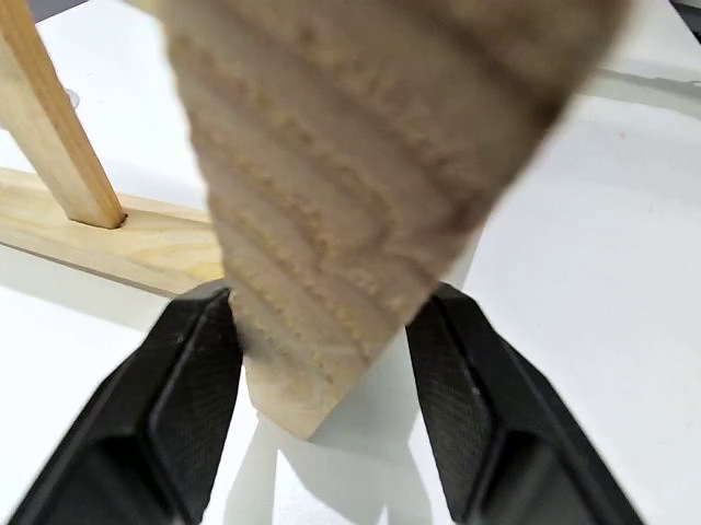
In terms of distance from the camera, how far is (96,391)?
0.195ft

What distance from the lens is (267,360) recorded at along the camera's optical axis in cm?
8.3

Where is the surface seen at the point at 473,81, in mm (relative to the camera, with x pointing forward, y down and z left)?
(40, -23, -16)

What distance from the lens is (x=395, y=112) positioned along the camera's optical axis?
4.4cm

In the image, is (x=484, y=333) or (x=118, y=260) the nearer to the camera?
(x=484, y=333)

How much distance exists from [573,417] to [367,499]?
85 mm

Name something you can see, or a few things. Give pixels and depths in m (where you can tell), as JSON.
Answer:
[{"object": "leg", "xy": [49, 131]}, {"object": "crossbar", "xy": [111, 234], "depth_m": 0.151}]

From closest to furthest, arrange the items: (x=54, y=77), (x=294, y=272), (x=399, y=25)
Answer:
(x=399, y=25)
(x=294, y=272)
(x=54, y=77)

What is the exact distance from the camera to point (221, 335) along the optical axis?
2.79 inches

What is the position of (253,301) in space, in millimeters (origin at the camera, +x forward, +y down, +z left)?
(71, 6, 20)

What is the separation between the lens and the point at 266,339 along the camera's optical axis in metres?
0.076

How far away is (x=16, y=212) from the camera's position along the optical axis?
160mm

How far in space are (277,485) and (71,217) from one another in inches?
5.88

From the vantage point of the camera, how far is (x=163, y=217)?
15.6cm

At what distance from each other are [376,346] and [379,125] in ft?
0.134

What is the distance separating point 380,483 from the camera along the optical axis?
11.7 centimetres

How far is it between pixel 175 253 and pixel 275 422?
0.266 ft

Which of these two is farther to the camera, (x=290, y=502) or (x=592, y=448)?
(x=290, y=502)
